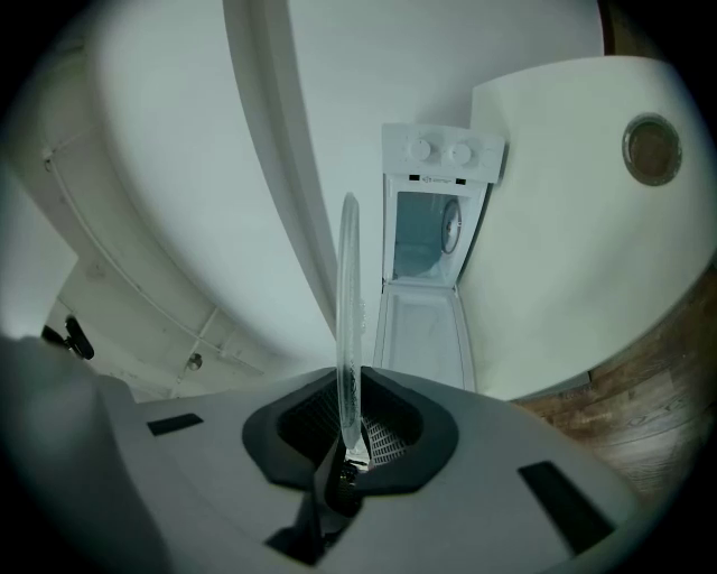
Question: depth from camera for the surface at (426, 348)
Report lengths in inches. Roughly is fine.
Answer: approx. 16 inches

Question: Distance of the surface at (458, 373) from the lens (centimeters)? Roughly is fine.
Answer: approx. 34 centimeters

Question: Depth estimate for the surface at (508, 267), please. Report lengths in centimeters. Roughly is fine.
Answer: approx. 27 centimeters

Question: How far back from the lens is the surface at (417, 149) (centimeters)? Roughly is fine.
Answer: approx. 25 centimeters

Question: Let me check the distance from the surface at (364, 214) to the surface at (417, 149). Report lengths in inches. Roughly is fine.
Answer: approx. 21 inches

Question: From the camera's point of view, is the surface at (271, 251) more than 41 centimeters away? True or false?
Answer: true

